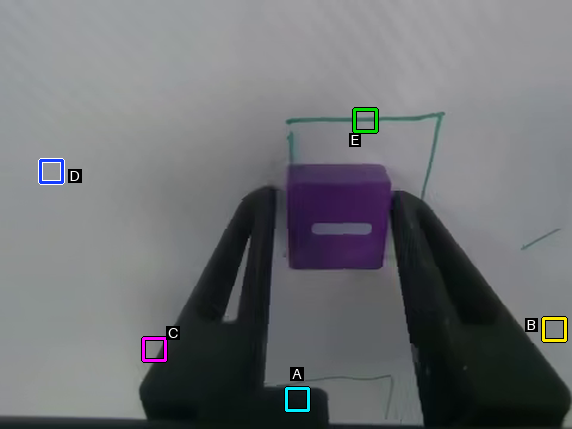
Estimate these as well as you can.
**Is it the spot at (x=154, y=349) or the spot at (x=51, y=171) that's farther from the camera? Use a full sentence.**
In terms of distance to the camera, between the spot at (x=154, y=349) and the spot at (x=51, y=171) the larger belongs to the spot at (x=154, y=349).

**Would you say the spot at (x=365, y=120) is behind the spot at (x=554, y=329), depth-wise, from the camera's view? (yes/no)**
No.

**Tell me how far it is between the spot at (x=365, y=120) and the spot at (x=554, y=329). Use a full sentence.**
The actual distance between the spot at (x=365, y=120) and the spot at (x=554, y=329) is close to 11.8 cm.

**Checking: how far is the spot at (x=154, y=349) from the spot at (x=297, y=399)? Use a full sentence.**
The straight-line distance between the spot at (x=154, y=349) and the spot at (x=297, y=399) is 11.5 cm.

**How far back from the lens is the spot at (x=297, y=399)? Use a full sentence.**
The spot at (x=297, y=399) lies at roughly 6.3 cm from the camera.

